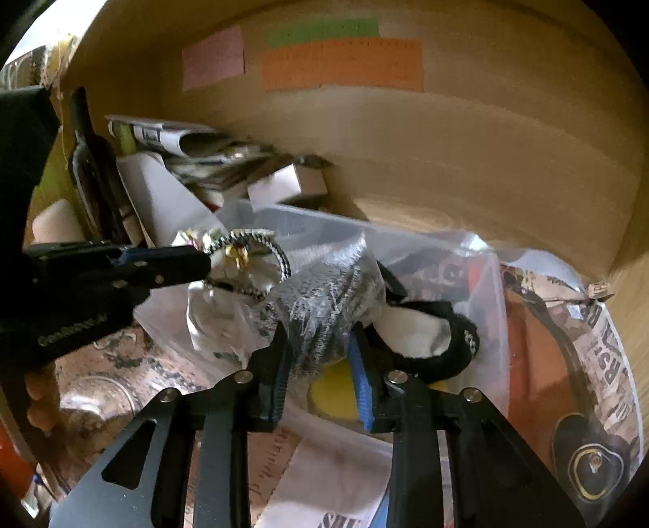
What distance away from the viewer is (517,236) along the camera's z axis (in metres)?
0.23

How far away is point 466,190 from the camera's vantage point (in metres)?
0.24

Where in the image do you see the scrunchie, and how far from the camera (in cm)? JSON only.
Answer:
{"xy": [260, 244], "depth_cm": 16.6}

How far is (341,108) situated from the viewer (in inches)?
9.76

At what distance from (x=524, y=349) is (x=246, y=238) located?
265mm

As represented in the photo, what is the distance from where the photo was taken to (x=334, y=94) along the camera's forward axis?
0.788ft

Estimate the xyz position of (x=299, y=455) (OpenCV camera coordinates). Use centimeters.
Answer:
(-1.2, 11.7, 12.6)

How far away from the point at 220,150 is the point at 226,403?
30.2 centimetres

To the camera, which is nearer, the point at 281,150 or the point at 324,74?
the point at 324,74

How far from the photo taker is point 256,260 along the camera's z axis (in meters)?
0.17

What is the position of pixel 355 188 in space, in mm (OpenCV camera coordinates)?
(47, -102, 303)

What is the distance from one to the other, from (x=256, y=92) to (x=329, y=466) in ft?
1.33

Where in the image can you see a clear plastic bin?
(497,325)

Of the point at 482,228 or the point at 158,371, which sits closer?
the point at 158,371

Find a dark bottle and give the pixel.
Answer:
[91,163]

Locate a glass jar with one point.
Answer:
(97, 402)

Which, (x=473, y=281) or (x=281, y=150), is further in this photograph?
(x=281, y=150)

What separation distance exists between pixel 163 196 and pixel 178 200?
0.073 feet

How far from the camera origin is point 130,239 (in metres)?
0.26

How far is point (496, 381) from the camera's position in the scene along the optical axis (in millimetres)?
92

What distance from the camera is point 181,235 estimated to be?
173 mm
